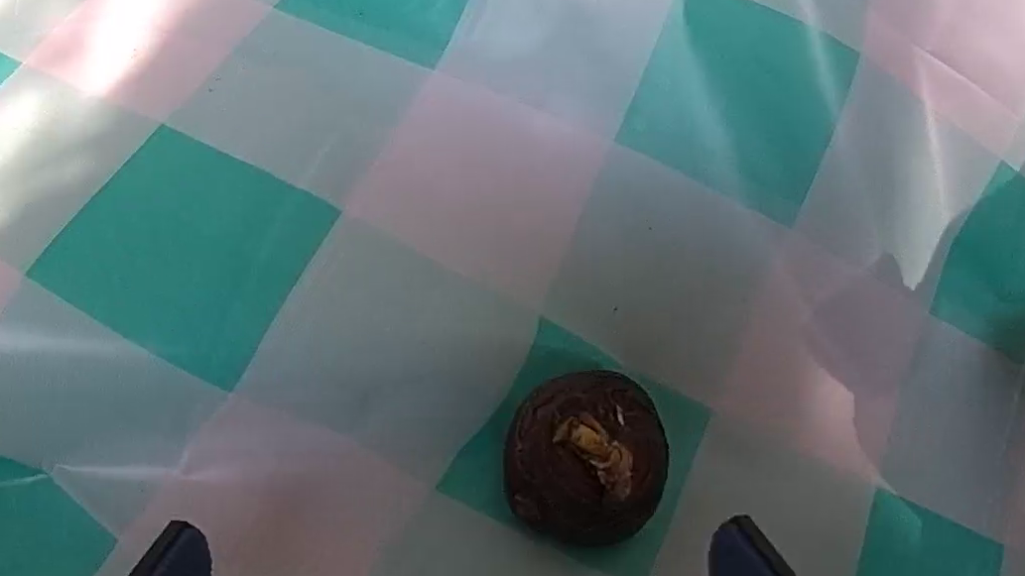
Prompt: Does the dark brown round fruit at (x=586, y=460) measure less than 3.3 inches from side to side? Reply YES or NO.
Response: YES

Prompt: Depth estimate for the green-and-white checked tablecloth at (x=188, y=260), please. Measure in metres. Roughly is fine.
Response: 0.13

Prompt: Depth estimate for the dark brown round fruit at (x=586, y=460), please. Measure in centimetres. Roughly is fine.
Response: 13

